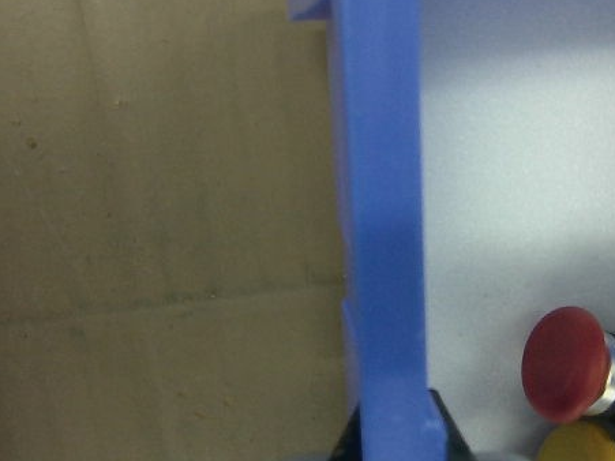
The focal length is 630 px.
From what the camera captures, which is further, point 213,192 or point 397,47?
point 213,192

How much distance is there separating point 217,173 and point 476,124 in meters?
0.11

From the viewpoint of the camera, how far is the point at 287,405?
0.975 ft

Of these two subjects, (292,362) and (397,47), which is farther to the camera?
(292,362)

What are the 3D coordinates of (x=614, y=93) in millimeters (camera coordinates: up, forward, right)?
(54, 238, 121)

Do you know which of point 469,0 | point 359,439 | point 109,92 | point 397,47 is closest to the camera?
point 397,47

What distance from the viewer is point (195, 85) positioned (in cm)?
25.8

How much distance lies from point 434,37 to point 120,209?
0.15m

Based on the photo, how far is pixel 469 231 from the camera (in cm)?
24.7

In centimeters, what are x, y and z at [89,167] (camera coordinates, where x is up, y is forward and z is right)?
(2.6, 26.6, -9.0)

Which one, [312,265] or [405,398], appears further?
[312,265]

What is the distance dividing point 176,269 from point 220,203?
3.5cm

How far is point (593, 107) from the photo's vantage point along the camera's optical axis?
0.784ft

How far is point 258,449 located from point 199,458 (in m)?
0.03

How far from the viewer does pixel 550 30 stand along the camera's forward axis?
0.23 metres

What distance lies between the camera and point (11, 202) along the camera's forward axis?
268 millimetres

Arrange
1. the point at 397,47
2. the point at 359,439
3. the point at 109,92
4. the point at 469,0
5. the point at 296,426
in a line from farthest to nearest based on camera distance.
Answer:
1. the point at 296,426
2. the point at 109,92
3. the point at 469,0
4. the point at 359,439
5. the point at 397,47

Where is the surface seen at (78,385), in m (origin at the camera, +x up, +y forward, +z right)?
(-0.068, 0.291, -0.101)

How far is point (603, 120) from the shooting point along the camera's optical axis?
241 mm

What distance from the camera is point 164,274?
0.914 feet

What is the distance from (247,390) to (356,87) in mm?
227

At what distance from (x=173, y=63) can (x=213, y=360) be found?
0.429 ft

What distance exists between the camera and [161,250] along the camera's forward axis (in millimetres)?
275
